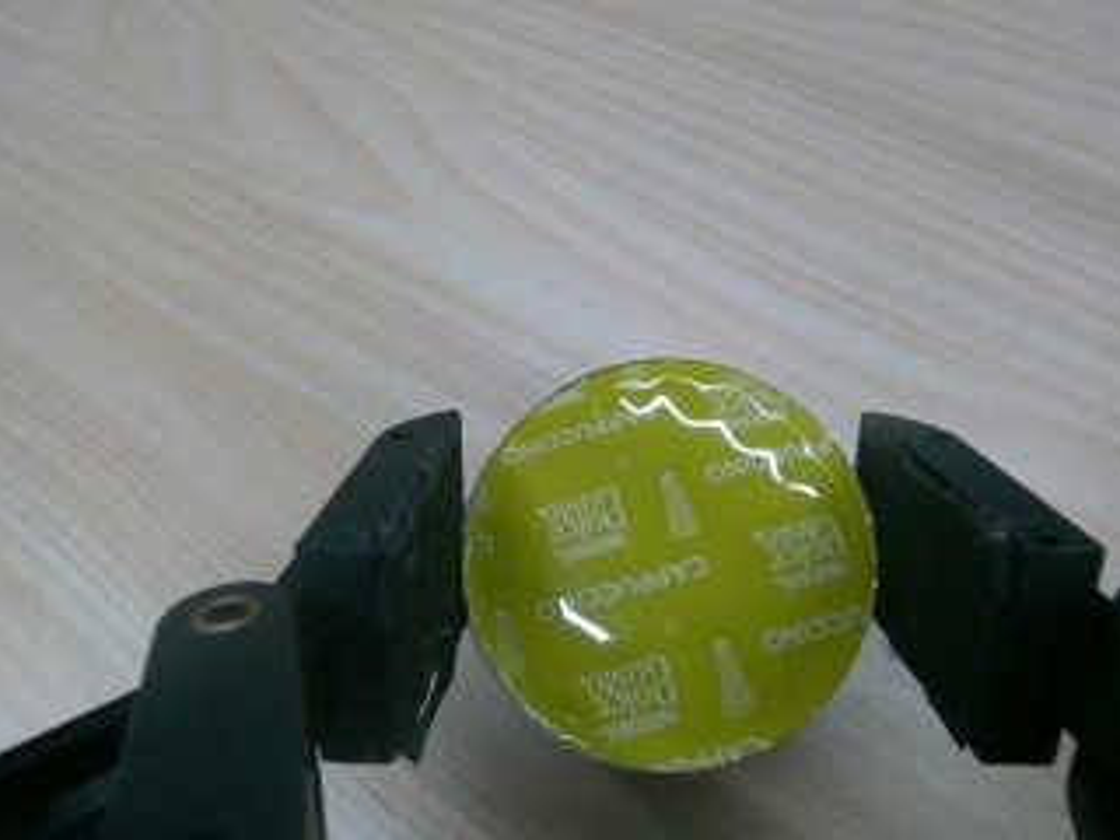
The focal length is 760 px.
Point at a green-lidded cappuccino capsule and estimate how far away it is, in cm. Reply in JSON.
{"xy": [673, 565], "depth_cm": 8.0}
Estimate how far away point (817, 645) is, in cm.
7.7
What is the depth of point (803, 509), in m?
0.082
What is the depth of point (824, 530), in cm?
8.1
